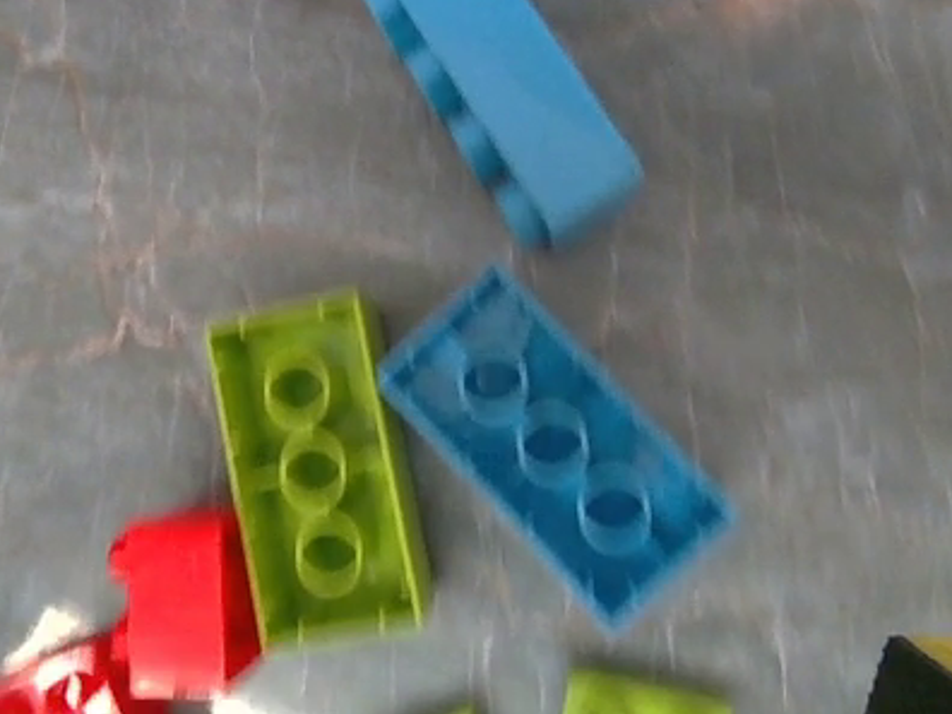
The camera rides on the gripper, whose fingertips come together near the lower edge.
The Euclidean distance from the gripper fingertips to the small red brick at pixel x=183, y=599 is 9.2 cm.
Measured at the fingertips, my distance to the blue plate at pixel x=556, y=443 is 8.7 cm.
I need to move sideways to line up with the lime brick at pixel x=318, y=460, and the move is 1.7 cm to the left.
To be level with the lime brick at pixel x=318, y=460, the gripper must still advance 8.5 cm.
